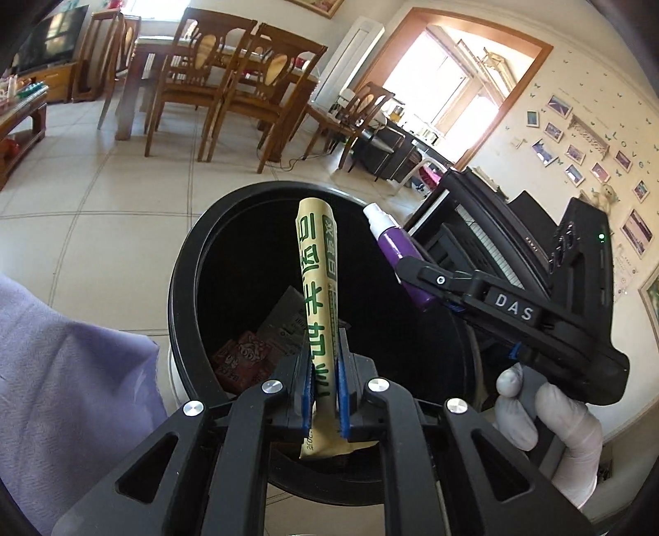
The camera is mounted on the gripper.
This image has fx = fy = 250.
* **range the surface at <365, 58> to the surface at <336, 493>:** 3853 millimetres
* **range the surface at <267, 88> to the surface at <314, 311>:** 1710 millimetres
* **range the surface at <133, 308> to the surface at <369, 192>:** 2326 millimetres
* **the surface at <336, 493> depth estimate:** 87 millimetres
